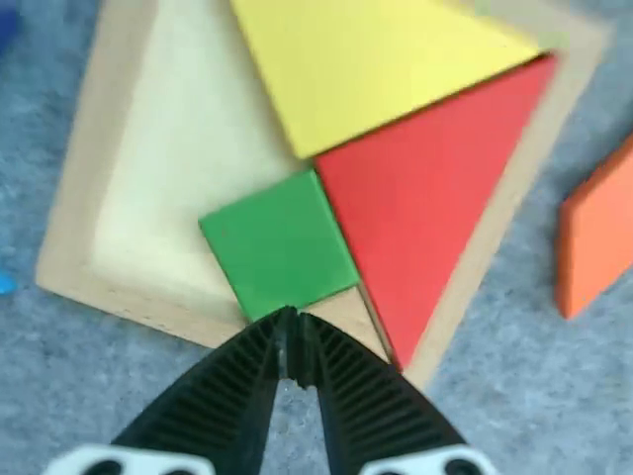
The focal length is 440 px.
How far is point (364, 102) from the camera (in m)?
0.117
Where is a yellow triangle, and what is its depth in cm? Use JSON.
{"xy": [376, 69], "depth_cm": 11.6}
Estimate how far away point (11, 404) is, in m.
0.146
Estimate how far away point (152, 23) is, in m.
0.117
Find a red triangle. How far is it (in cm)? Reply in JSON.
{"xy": [426, 208], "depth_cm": 12.5}
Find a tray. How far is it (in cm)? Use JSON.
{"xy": [79, 198], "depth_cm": 12.6}
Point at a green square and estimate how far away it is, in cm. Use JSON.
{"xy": [283, 243], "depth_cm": 12.6}
